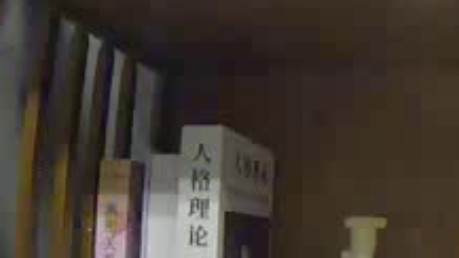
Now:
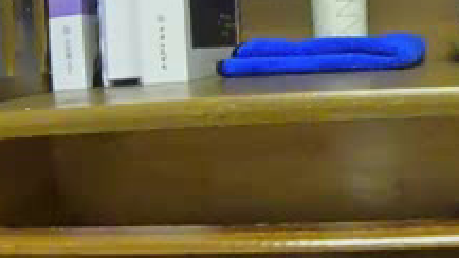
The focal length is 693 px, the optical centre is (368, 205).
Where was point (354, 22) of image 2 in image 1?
out of view
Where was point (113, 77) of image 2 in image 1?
out of view
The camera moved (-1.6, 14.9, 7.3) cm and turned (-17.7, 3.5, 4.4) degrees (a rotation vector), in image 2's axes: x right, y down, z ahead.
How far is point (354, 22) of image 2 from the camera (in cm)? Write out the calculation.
In image 1: out of view, so can't triangulate
Depth by eye: about 53.5 cm
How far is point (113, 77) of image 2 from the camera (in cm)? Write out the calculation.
In image 1: out of view, so can't triangulate
Depth by eye: about 49.3 cm
